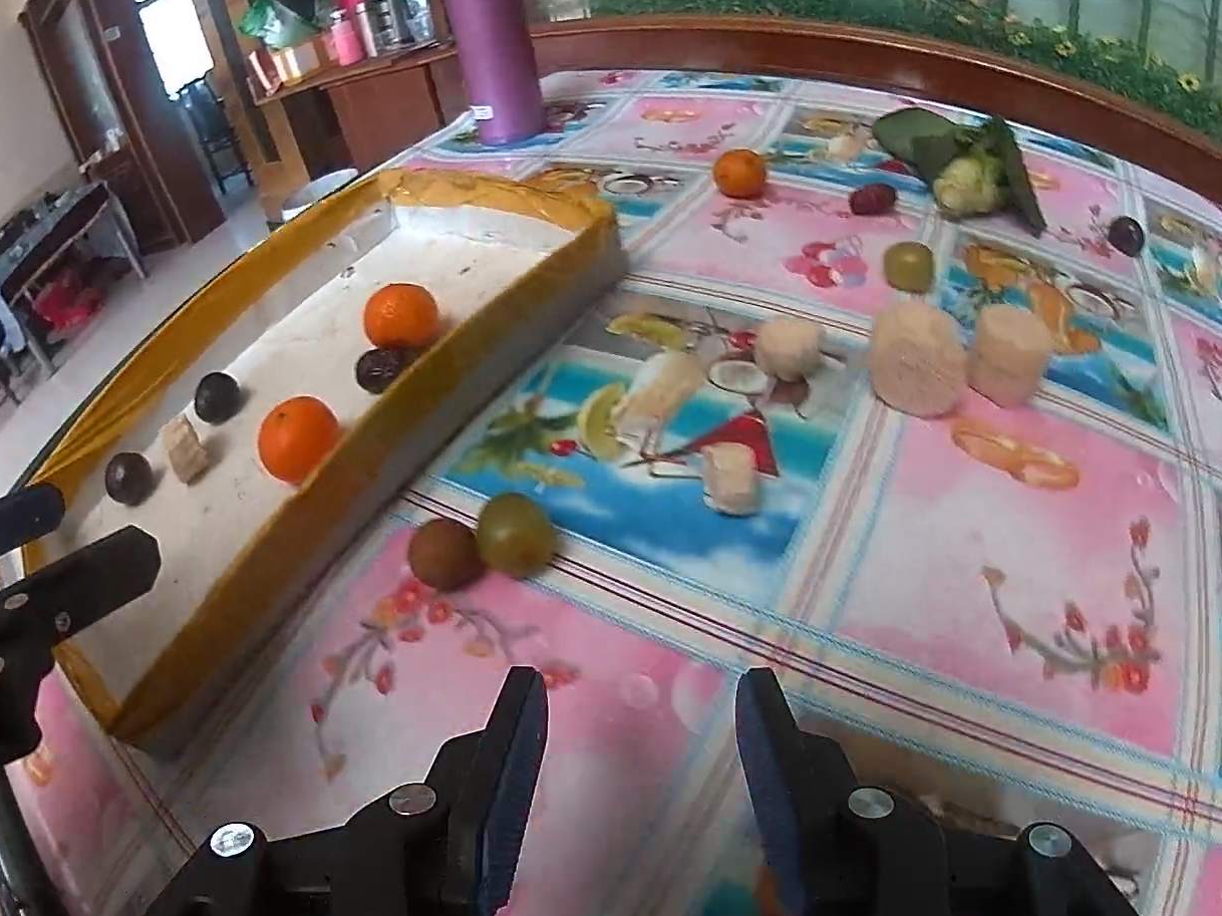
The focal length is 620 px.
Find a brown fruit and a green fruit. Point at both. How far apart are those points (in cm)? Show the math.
Brown fruit: pixel (444, 553), depth ≈ 17.7 cm
Green fruit: pixel (515, 533), depth ≈ 17.6 cm
Gap across the image ≈ 2.3 cm
Depth gap = 17.7 - 17.6 = 0.1 cm
Straight-line distance = sqrt(gap across the image^2 + depth gap^2) = sqrt(2.3^2 + 0.1^2) = 2.3 cm
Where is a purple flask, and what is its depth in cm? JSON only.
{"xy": [500, 28], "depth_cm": 36.5}
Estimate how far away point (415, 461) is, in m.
0.210
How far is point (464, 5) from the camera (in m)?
0.344
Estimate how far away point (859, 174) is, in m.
0.342
